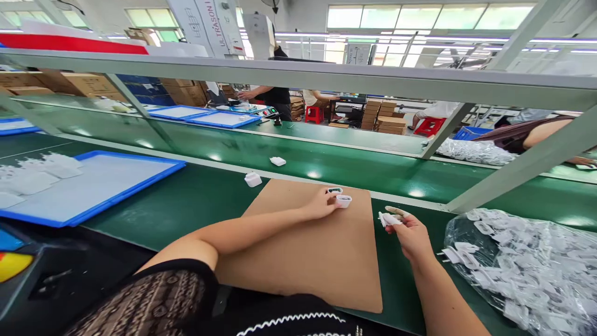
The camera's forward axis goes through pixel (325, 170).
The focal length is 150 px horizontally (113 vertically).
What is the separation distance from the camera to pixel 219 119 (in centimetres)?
112.9

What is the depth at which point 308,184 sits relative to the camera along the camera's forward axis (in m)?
0.56

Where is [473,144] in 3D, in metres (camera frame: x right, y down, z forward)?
(0.869, -0.201, 0.856)

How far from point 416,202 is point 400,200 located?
0.177 ft

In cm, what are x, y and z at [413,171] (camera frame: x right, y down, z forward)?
(50.7, 1.0, 84.5)

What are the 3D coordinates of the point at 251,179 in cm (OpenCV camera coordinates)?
(-25.9, 4.1, 51.1)

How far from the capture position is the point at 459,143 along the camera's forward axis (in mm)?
854

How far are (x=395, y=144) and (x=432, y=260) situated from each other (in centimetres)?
89.1

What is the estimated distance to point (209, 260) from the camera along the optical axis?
0.24 meters

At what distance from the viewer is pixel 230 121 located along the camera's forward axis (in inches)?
43.45

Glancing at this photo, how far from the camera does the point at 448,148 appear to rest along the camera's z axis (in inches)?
32.41

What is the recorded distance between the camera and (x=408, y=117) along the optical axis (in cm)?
320.7

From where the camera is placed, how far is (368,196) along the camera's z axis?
51.4 centimetres

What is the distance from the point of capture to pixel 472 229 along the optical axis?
0.44 m

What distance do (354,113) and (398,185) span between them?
106.89 inches

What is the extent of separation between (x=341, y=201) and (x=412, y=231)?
0.637 feet
